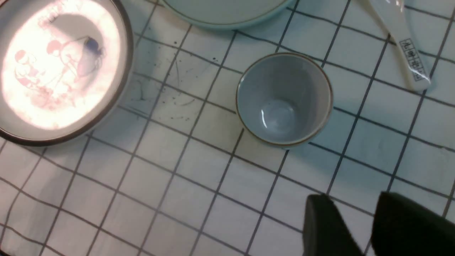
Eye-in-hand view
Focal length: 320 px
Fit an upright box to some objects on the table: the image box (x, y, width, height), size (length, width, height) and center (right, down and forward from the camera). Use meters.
1. gray ceramic cup: [236, 53, 97, 95], [0.070, 0.068, 0.075], [0.049, -0.017, 0.281] m

